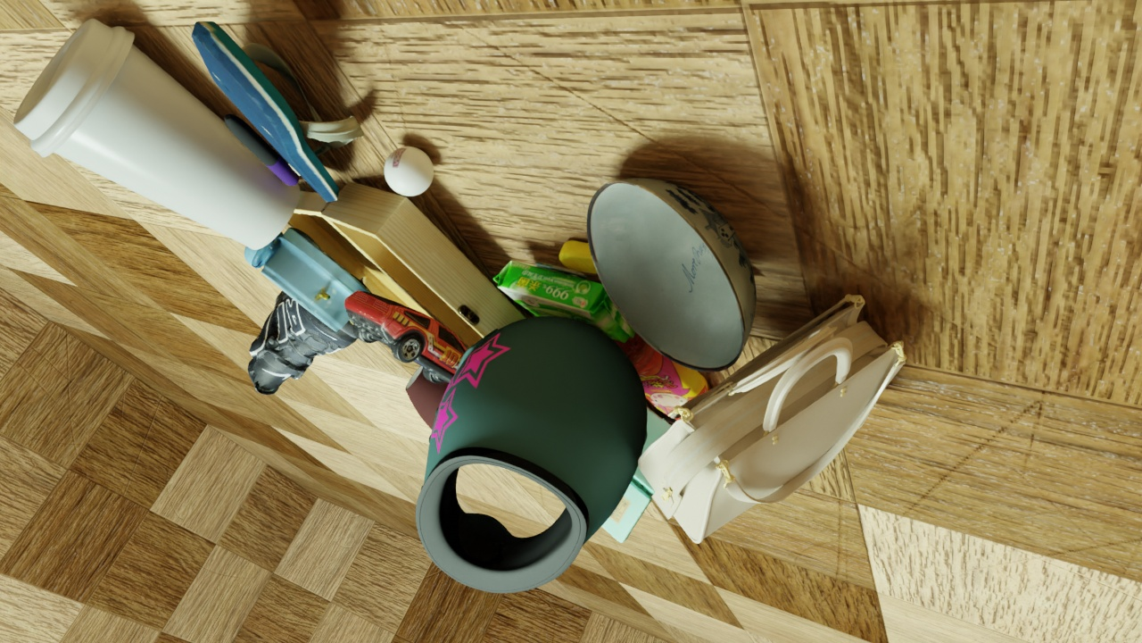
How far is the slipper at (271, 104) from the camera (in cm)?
63.5
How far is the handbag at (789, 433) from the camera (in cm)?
58.4
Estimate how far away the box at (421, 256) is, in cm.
84.9
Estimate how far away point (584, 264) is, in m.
0.65
